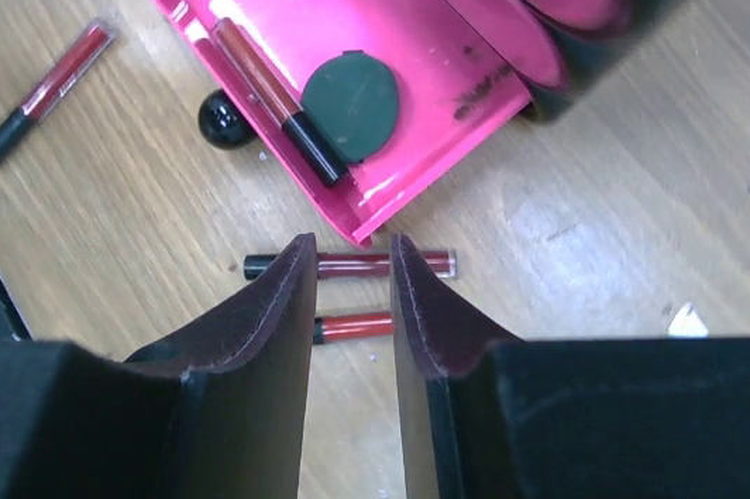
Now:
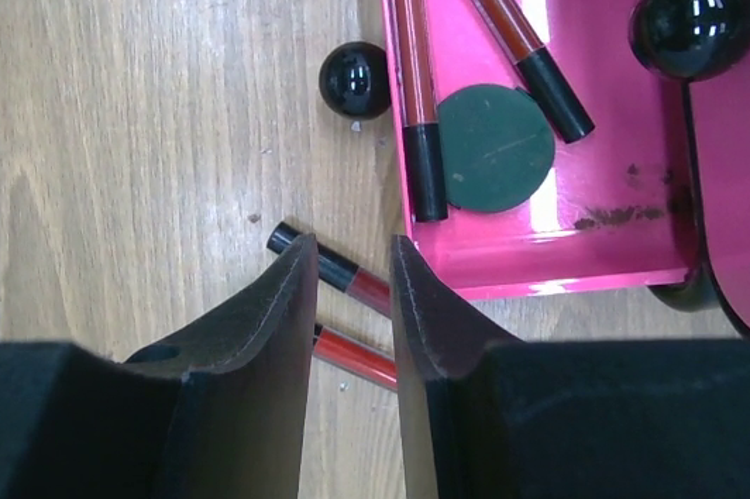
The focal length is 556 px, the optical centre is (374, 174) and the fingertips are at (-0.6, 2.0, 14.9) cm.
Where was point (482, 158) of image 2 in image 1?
[348, 115]
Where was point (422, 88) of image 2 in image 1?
[276, 93]
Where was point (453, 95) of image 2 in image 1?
[307, 85]
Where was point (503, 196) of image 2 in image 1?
[379, 130]
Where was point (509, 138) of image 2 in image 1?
[356, 88]
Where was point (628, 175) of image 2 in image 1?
[466, 56]
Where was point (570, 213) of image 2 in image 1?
[445, 111]
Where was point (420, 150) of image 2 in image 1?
[298, 135]
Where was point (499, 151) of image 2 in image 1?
[355, 102]
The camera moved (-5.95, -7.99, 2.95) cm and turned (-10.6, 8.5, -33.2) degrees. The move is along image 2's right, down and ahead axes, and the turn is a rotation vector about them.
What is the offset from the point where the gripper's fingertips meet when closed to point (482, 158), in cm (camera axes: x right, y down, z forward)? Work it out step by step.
Same point in image 1: (348, 115)
Lens distortion: small
With the camera's turn undone = (348, 115) rotated by (10.6, -8.5, 33.2) degrees = (335, -17)
Disparity in y = -17 - 158 = -175 px
Pixels from centre = -17 - 174 = -191 px
Depth = (focal length × move down - pixels from centre × move ahead) / disparity = (556 × (-7.99) - (-191) × 2.95) / (-175) = (-4442.44 - (-563.45)) / (-175) = -3878.99 / (-175) = 22.2 cm
Right of the camera = (x - centre x) × depth / focal length = (482 - 374) × 22.2 / 556 = 4.3 cm
Down from the camera = (y - centre y) × depth / focal length = (158 - 174) × 22.2 / 556 = -0.6 cm
From the fingertips = (right, down, depth) - fingertips = (4.3, -0.6, 22.2) - (-0.6, 2.0, 14.9) = (4.9, -2.6, 7.3) cm
If I closed now, would that point be between the fingertips? no
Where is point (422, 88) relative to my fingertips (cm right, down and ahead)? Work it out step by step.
Same point in image 1: (276, 93)
Lens distortion: small
With the camera's turn undone = (276, 93) rotated by (10.6, -8.5, 33.2) degrees = (282, -84)
Disparity in y = -84 - 88 = -172 px
Pixels from centre = -84 - 174 = -258 px
Depth = (focal length × move down - pixels from centre × move ahead) / disparity = (556 × (-7.99) - (-258) × 2.95) / (-172) = (-4442.44 - (-761.1)) / (-172) = -3681.34 / (-172) = 21.4 cm
Right of the camera = (x - centre x) × depth / focal length = (422 - 374) × 21.4 / 556 = 1.8 cm
Down from the camera = (y - centre y) × depth / focal length = (88 - 174) × 21.4 / 556 = -3.3 cm
From the fingertips = (right, down, depth) - fingertips = (1.8, -3.3, 21.4) - (-0.6, 2.0, 14.9) = (2.4, -5.3, 6.5) cm
If I closed now, would that point be between the fingertips? no
